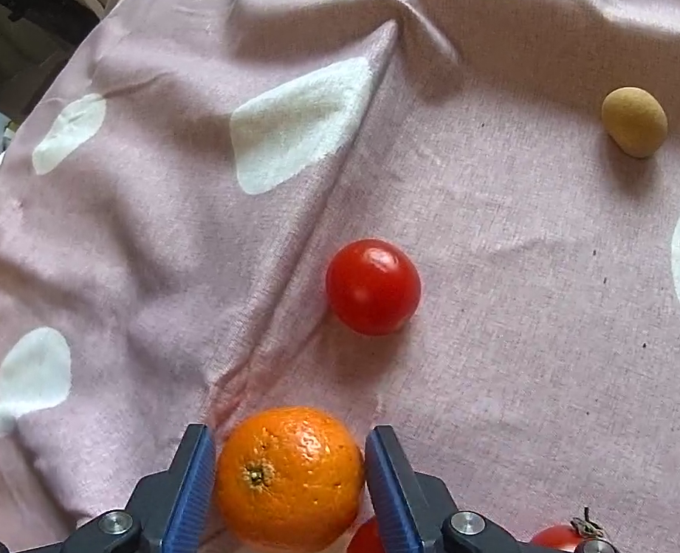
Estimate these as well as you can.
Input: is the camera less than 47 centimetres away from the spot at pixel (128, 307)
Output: yes
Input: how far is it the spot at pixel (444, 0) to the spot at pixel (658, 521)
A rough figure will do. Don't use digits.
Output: twenty-one centimetres
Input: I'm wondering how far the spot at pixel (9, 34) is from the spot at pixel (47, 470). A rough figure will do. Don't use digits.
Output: one hundred ninety-six centimetres
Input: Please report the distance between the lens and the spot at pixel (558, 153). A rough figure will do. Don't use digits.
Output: sixteen centimetres
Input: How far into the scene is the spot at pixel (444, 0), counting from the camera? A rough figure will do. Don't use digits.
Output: seventeen centimetres
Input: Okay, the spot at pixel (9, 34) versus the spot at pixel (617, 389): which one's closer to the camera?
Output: the spot at pixel (617, 389)
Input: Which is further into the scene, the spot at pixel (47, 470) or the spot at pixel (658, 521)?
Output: the spot at pixel (47, 470)
